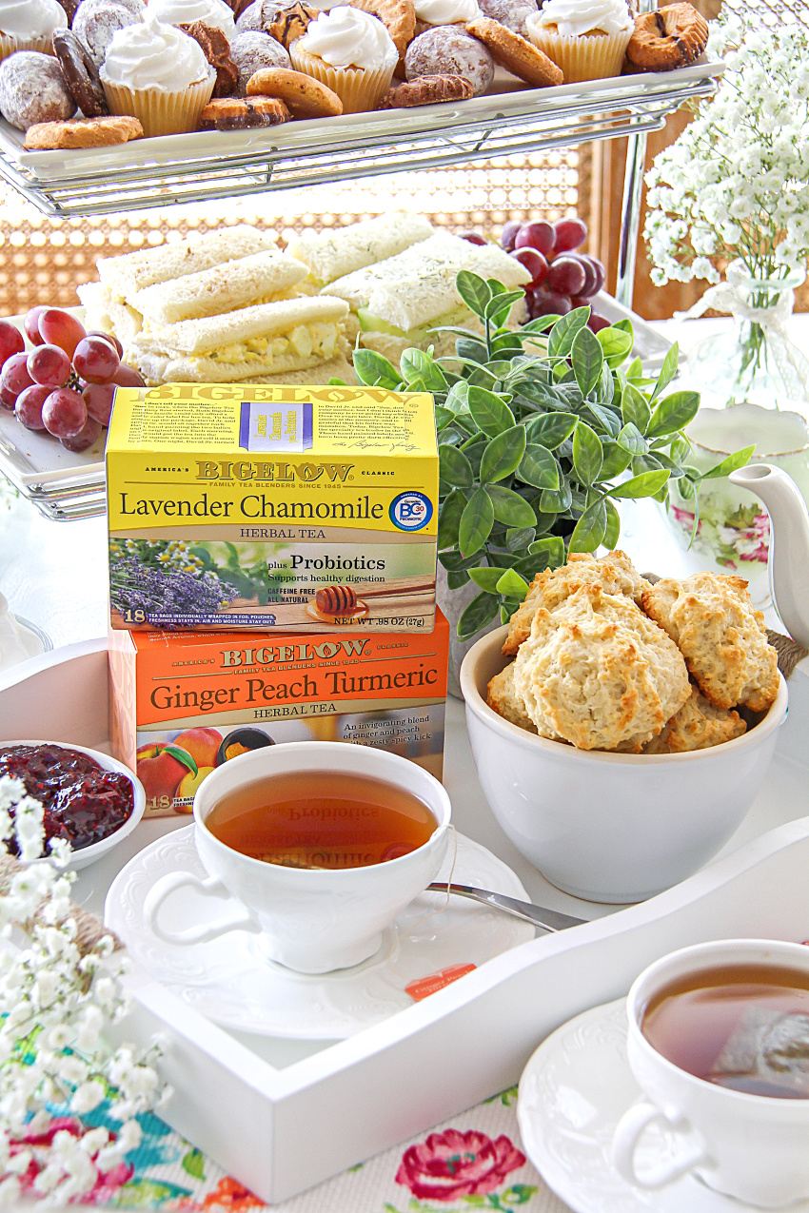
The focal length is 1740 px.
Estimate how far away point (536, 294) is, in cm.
111.1
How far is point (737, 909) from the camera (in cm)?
62.3
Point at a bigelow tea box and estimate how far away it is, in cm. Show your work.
Pixel: (269, 697)
Opposite edges: (111, 714), (444, 683)
Span in the image = sqrt((444 - 111)^2 + (714 - 683)^2) = 334 px
Actual span ≈ 13.2 cm
Distance from the camera = focal length * actual span / span in the image = 1740 * 13.2 / 334 = 68.8 cm
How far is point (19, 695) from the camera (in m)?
0.728
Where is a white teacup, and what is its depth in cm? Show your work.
Pixel: (299, 894)
Opposite edges: (148, 923), (449, 816)
Span in the image = sqrt((449 - 148)^2 + (923 - 816)^2) = 319 px
Actual span ≈ 10.9 cm
Distance from the camera = focal length * actual span / span in the image = 1740 * 10.9 / 319 = 59.5 cm
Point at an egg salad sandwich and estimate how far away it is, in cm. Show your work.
Pixel: (243, 341)
Opposite edges: (131, 361), (343, 322)
Span in the image = sqrt((343 - 131)^2 + (361 - 322)^2) = 216 px
Actual span ≈ 11.8 cm
Distance from the camera = focal length * actual span / span in the image = 1740 * 11.8 / 216 = 95.1 cm
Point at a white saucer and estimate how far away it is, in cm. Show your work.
Pixel: (290, 992)
Opposite edges: (129, 948), (530, 938)
Span in the image = sqrt((530 - 129)^2 + (948 - 938)^2) = 401 px
Actual span ≈ 14.2 cm
Distance from the camera = focal length * actual span / span in the image = 1740 * 14.2 / 401 = 61.6 cm
